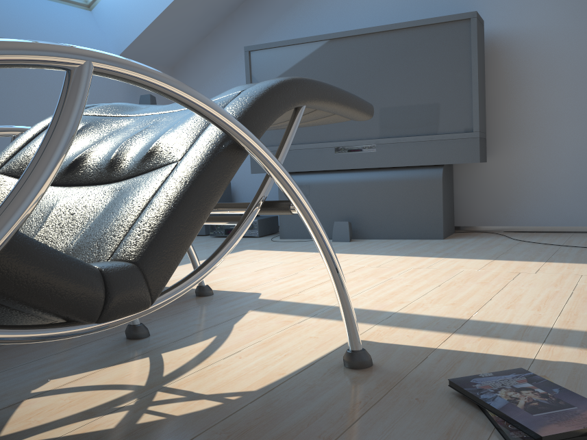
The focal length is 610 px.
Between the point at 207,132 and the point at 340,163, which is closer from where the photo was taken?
the point at 207,132

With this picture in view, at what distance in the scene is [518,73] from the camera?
13.5ft

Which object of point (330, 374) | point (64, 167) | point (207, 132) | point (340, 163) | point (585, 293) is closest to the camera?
point (207, 132)

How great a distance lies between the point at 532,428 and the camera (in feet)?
3.47

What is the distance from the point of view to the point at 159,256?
38.0 inches

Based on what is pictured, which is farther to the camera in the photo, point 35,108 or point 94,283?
point 35,108

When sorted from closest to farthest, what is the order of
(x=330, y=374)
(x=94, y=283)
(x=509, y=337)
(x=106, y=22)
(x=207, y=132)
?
(x=94, y=283)
(x=207, y=132)
(x=330, y=374)
(x=509, y=337)
(x=106, y=22)

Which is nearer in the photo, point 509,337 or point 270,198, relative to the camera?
point 509,337

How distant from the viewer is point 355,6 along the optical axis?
184 inches

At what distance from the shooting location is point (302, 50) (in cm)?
437

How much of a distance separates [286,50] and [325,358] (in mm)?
3245

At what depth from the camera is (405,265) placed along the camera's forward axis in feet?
10.0

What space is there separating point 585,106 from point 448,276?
1.99 m

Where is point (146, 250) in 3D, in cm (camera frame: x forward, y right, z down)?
(96, -23, 5)

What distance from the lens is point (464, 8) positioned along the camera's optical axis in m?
4.26

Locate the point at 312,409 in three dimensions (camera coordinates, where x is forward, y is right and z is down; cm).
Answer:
(126, 4, 40)

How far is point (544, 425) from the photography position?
41.9 inches

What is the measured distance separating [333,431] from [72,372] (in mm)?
789

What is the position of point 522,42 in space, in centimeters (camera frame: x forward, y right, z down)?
(409, 154, -119)

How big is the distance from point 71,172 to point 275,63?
335 centimetres

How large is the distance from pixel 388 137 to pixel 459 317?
238 centimetres

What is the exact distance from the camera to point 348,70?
4240mm
